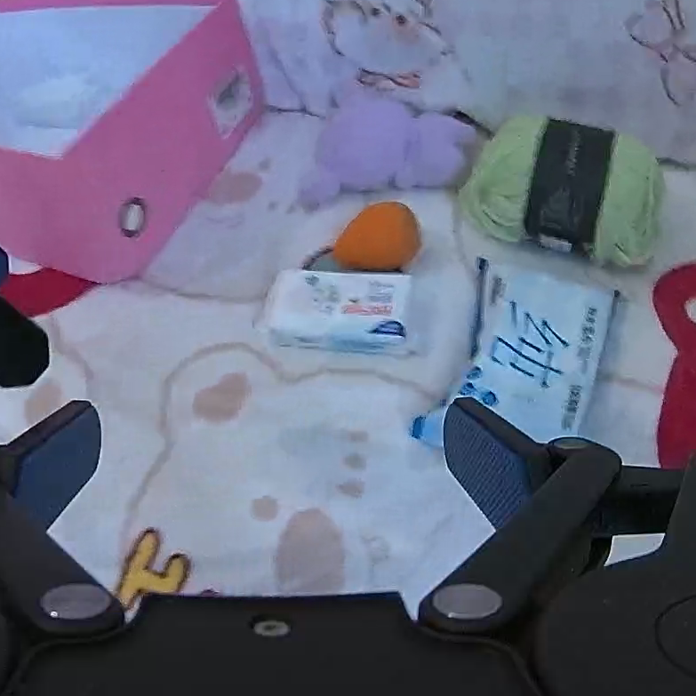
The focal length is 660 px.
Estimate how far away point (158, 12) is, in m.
0.497
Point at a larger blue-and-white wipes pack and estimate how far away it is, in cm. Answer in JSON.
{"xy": [535, 348], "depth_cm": 31.3}
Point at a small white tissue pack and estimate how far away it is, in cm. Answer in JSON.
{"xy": [344, 313], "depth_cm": 35.7}
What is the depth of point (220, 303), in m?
0.402
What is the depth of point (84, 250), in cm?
40.3
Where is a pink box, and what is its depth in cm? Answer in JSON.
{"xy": [100, 144], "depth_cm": 36.5}
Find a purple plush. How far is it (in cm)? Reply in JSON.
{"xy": [388, 144], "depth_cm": 42.4}
